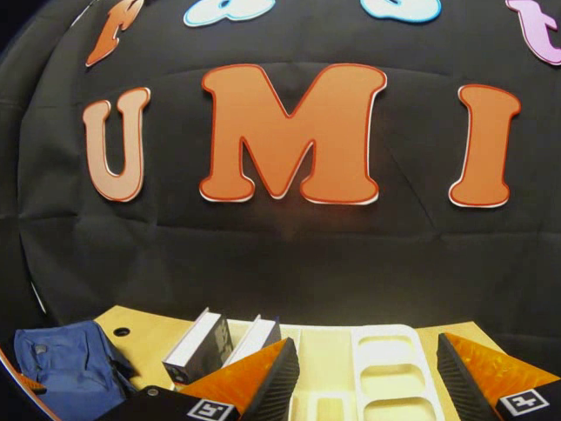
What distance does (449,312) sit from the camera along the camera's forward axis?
21.48 inches

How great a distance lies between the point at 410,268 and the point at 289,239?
26.4 cm

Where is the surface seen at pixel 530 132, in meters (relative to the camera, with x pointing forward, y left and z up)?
(0.386, -0.504, 0.199)

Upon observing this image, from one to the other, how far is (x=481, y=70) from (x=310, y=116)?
365mm

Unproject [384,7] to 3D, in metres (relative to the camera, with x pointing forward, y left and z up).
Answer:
(0.396, -0.165, 0.475)

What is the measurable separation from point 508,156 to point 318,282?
0.509m

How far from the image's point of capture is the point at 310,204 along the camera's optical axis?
52.3 cm

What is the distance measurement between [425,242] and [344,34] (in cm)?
50.2

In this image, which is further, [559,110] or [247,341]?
[559,110]

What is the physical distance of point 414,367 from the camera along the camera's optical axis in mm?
284

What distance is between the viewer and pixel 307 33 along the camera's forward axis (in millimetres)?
439

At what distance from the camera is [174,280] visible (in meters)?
0.662

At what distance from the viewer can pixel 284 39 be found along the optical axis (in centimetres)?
45.0

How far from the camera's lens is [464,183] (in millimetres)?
445

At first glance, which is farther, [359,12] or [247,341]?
[359,12]

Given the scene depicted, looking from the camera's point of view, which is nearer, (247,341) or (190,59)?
(247,341)

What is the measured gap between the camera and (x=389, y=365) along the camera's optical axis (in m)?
0.300

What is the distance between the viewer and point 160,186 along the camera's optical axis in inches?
22.82

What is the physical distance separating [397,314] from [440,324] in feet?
0.442

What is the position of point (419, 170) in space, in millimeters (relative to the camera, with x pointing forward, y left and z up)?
(460, -251, 85)

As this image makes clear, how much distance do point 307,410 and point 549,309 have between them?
703 mm
